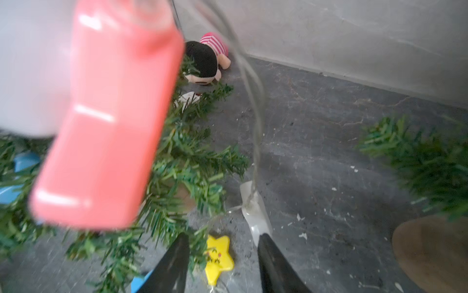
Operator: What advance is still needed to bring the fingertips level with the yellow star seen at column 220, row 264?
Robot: 8 cm
